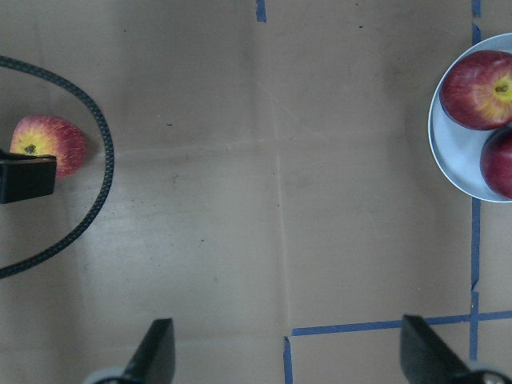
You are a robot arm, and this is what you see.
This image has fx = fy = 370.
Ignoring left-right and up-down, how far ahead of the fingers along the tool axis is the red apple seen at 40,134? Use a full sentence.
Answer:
The forward distance from the fingertips along the gripper's axis to the red apple seen at 40,134 is 22.0 centimetres.
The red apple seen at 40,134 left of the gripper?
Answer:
yep
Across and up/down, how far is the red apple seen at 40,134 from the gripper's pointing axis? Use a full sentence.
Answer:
The sideways and vertical offset from the gripper's axis to the red apple seen at 40,134 is 22.9 centimetres to the left and 9.2 centimetres up.
